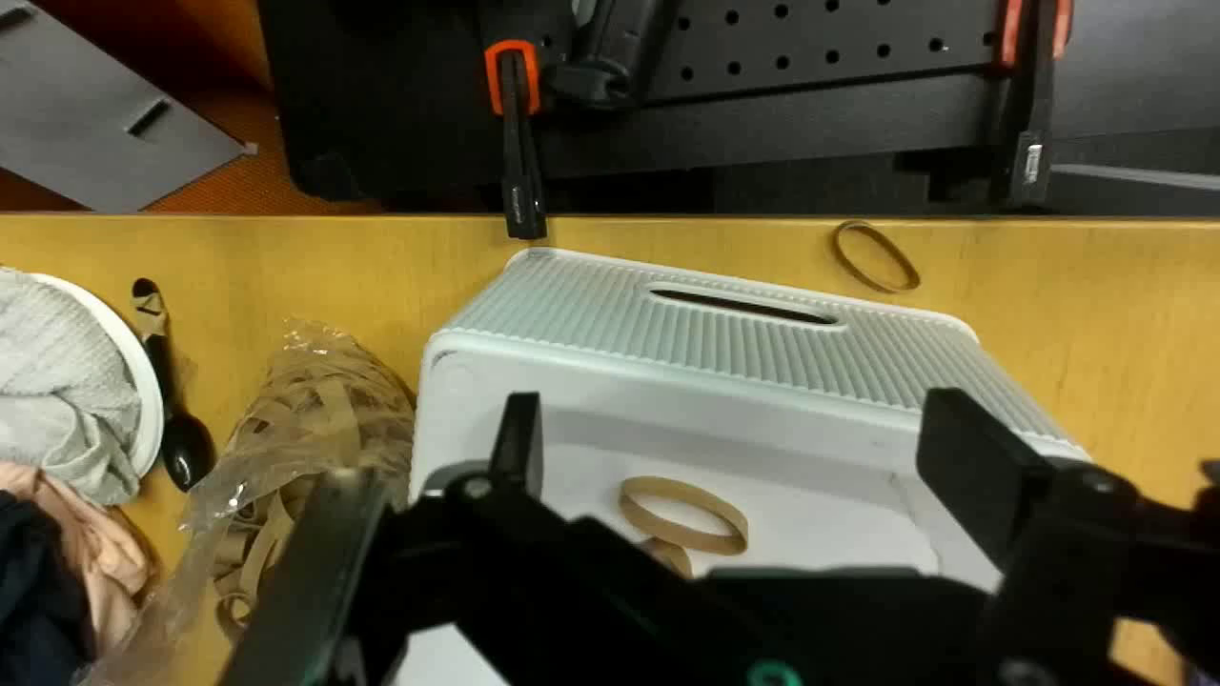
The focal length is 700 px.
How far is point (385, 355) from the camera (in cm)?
47.0
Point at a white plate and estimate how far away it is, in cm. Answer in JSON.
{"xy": [146, 446], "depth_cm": 50.5}
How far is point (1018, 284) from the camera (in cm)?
39.2
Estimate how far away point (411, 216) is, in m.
0.443
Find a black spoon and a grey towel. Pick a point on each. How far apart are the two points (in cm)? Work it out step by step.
Black spoon: pixel (184, 439), depth ~ 50.0 cm
Grey towel: pixel (70, 401), depth ~ 47.2 cm
Offset across the image ~ 6.7 cm
Depth offset = 50.0 - 47.2 = 2.8 cm
Total distance = sqrt(offset across the image**2 + depth offset**2) = sqrt(6.7**2 + 2.8**2) = 7.3 cm
